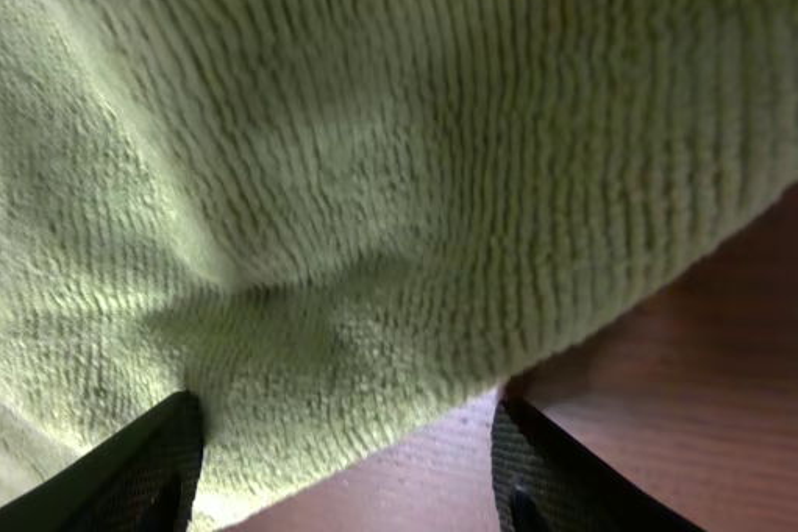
<question>How much lateral travel brings the tool tip in line with the cloth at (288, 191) (millimeters)? Digits only. Use signs: + is right.</question>
<answer>-9</answer>
<question>What's the range from the camera to the cloth (millimeters)? Digits only.</question>
<answer>79</answer>
<question>vertical offset, wrist-cam image, gripper line to the cloth
In millimeters, please. Digits only. Positive means up.</question>
<answer>+46</answer>
